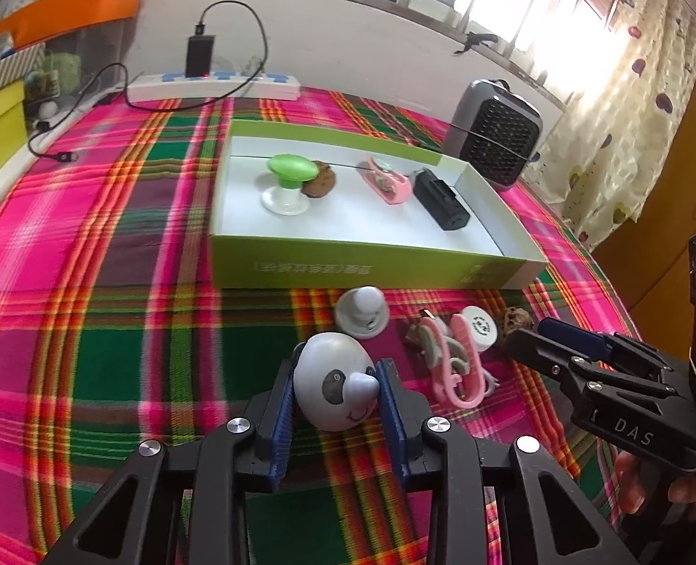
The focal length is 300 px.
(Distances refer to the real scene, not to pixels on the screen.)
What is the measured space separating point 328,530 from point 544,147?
951 mm

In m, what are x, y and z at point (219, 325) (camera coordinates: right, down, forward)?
(-0.060, 0.020, 0.131)

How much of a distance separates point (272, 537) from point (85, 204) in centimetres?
23.2

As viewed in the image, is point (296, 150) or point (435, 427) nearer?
point (435, 427)

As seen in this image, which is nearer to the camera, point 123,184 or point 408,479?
point 408,479

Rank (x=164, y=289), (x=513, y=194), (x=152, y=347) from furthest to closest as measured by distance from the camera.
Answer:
1. (x=513, y=194)
2. (x=164, y=289)
3. (x=152, y=347)

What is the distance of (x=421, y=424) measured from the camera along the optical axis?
0.260 feet

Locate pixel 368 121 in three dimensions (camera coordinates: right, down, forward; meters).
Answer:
(0.031, -0.238, 0.397)

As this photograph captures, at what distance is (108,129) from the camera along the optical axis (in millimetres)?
219

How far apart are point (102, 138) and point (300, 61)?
0.40m

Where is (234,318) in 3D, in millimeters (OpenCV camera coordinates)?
(-54, 17, 136)

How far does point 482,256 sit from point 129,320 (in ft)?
0.65

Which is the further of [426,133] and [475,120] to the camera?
[426,133]

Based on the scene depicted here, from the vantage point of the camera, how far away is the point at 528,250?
0.22 metres

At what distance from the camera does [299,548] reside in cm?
7.9

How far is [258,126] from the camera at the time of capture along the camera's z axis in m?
0.21

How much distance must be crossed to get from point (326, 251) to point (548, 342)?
0.13 meters

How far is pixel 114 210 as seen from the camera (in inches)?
6.07

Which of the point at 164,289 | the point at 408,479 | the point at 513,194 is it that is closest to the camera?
the point at 408,479

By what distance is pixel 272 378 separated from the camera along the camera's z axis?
0.405 ft

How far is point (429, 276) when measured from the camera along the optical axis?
0.572 feet

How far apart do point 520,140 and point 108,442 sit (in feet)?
1.47

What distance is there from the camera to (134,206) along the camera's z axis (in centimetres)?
16.2
